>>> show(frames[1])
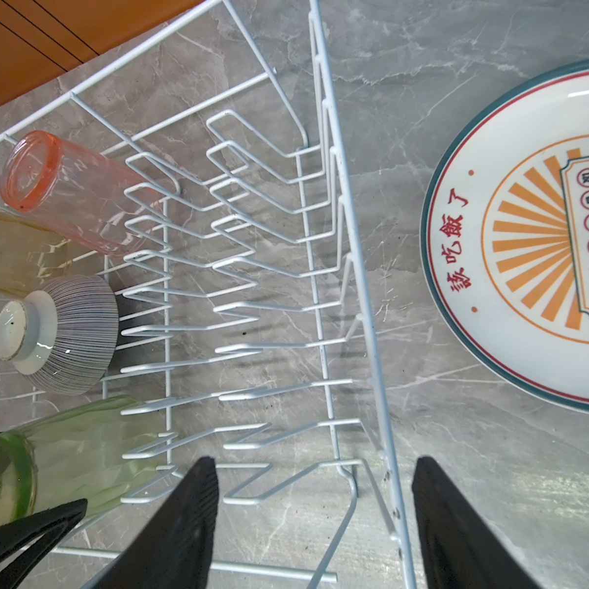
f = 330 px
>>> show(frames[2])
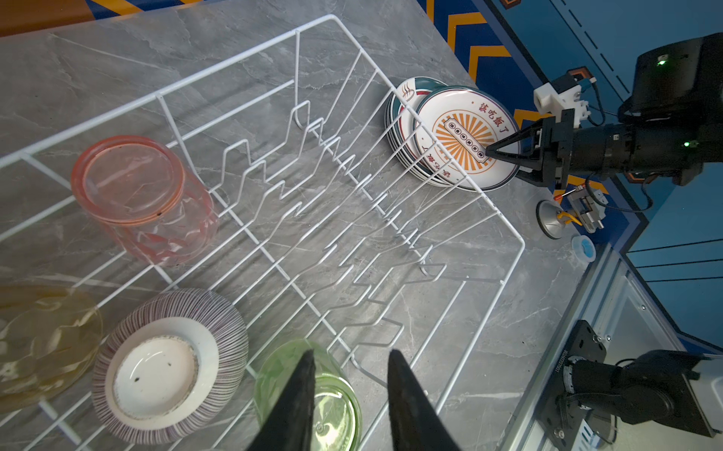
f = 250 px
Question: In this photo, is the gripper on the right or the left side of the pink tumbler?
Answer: right

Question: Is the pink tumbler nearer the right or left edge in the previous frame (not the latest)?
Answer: left

